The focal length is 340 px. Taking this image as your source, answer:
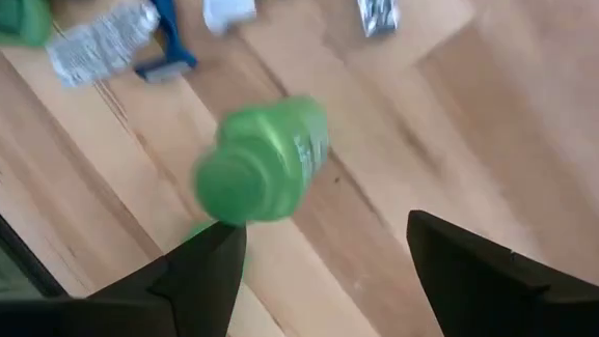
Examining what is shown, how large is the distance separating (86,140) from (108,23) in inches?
2.94

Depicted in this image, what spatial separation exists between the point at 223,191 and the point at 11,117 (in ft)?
0.695

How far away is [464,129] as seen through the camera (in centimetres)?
16.0

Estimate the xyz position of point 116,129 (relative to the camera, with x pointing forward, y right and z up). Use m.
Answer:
(0.202, -0.110, 0.024)

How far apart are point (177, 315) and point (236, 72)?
0.141 m

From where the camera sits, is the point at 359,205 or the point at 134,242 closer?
the point at 359,205

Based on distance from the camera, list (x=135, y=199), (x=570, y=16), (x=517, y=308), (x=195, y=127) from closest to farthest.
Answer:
(x=517, y=308) < (x=570, y=16) < (x=195, y=127) < (x=135, y=199)

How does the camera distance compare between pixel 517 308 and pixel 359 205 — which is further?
pixel 359 205

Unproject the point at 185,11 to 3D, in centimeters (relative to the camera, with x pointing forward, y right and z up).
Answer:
(17.3, -5.9, 8.1)

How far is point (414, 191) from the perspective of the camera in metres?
0.173

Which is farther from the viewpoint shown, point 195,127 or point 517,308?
point 195,127

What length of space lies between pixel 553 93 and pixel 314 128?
0.108m

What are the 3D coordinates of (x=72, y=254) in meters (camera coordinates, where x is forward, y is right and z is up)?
(0.238, -0.162, -0.061)

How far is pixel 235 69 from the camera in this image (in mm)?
176

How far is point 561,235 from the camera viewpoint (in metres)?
0.164

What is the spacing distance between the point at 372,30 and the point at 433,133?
57 millimetres

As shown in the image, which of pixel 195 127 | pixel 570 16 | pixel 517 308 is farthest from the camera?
pixel 195 127

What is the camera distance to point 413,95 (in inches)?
6.33

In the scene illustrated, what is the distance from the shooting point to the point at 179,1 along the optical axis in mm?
173

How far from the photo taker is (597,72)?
14.3 centimetres

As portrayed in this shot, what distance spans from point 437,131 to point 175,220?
16.0 centimetres

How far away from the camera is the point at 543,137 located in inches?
6.06

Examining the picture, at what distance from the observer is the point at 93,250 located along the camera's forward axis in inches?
9.14
